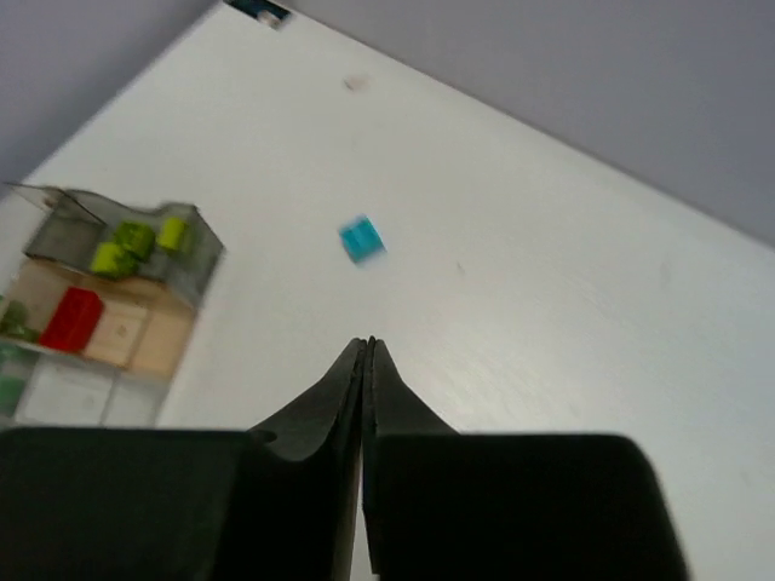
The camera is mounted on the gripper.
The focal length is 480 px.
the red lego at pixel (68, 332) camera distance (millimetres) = 458
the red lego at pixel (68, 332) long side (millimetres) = 64
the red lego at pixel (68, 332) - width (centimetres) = 4
